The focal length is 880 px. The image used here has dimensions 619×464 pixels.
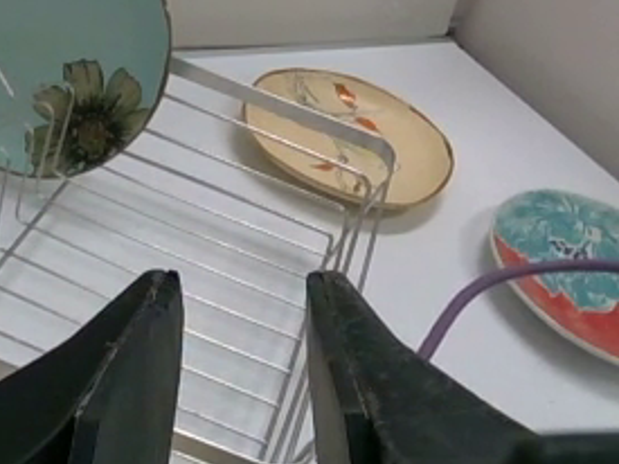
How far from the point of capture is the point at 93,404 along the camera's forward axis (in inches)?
3.41

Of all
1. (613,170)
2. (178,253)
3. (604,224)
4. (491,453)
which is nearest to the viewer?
(491,453)

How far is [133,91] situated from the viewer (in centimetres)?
59.5

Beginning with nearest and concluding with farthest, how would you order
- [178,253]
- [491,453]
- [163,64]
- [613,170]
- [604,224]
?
[491,453] → [163,64] → [178,253] → [604,224] → [613,170]

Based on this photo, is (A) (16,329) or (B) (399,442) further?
(A) (16,329)

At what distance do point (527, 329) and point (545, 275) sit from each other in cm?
6.7

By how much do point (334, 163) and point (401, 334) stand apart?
0.182m

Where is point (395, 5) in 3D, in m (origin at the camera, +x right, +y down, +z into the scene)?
(0.100, -0.269, 1.037)

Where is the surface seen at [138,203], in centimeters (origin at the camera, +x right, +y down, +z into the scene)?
(-13.0, -2.2, 66.2)

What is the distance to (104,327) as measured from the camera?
112 mm

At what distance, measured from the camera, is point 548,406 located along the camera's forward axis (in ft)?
2.082

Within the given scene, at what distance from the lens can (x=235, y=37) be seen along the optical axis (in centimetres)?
92.3

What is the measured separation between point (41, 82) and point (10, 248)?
0.117 meters

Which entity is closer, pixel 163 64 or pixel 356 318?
pixel 356 318

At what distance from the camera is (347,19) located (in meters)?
1.004

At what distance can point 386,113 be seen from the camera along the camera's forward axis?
0.851 metres

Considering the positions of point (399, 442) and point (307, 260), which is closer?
point (399, 442)

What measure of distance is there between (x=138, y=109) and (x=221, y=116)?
0.618ft

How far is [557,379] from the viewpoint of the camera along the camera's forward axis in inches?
26.06

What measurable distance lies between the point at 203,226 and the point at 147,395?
0.560 meters

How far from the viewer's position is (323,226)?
0.711 meters

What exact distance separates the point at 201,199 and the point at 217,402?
0.197m

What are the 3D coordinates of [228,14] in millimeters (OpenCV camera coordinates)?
(-84, -224, 897)
